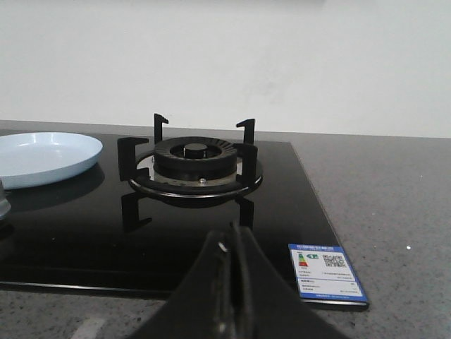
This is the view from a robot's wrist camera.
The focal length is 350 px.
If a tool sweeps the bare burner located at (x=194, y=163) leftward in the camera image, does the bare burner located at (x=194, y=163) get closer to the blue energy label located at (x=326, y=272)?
No.
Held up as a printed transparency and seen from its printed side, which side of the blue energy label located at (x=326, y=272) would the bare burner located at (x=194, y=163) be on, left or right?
Left.
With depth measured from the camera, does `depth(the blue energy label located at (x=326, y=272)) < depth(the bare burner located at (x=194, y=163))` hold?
Yes.
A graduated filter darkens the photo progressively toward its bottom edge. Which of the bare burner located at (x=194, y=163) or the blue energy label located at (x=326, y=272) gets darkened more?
The blue energy label.
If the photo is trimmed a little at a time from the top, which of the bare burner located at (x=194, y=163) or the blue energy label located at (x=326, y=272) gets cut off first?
The bare burner.
